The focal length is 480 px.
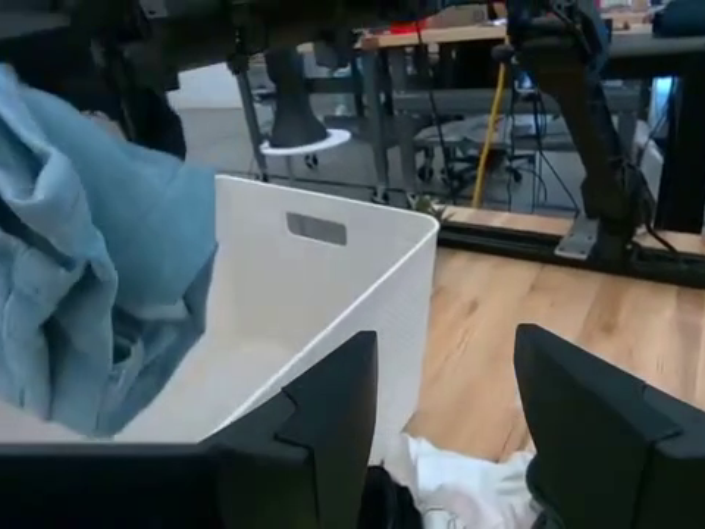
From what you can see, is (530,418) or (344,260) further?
(344,260)

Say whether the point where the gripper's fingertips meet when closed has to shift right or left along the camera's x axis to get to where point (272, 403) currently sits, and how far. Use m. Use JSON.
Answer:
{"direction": "left", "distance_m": 0.033}

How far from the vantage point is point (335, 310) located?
1.776 ft

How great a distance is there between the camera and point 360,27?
30.3 centimetres

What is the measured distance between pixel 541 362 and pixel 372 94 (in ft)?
9.509

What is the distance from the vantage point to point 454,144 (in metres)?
2.409

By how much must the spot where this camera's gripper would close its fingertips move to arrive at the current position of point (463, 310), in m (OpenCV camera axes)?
(0.138, 0.046, 0.559)

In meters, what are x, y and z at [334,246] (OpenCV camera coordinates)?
(-0.018, -0.019, 0.503)

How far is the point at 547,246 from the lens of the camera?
0.767 meters

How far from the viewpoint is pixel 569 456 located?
7.6 centimetres

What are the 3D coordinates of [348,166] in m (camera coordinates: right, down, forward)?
(-0.019, -0.782, 3.855)

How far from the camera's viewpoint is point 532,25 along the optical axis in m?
0.451

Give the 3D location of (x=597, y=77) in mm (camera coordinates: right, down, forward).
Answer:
(256, -196, 473)

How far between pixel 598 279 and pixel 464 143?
5.946ft

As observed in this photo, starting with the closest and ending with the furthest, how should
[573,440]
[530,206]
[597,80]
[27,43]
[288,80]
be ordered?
[573,440] → [27,43] → [597,80] → [288,80] → [530,206]

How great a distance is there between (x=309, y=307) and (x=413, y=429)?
182mm

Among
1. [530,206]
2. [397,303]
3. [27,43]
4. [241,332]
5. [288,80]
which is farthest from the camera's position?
[530,206]

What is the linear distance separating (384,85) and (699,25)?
2063 mm

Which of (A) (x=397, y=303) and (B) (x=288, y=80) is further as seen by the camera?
(B) (x=288, y=80)

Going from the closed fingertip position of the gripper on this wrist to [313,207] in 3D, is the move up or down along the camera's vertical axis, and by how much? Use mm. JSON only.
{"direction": "up", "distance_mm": 78}

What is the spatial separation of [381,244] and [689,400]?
0.359 metres

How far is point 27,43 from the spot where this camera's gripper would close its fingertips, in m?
0.238

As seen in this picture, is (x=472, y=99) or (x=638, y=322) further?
(x=472, y=99)

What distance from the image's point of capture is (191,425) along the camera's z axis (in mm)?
515

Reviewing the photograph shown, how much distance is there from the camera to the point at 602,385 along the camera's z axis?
7.0 cm

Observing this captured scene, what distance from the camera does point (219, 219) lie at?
58.1 centimetres

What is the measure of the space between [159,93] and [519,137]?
6.688ft
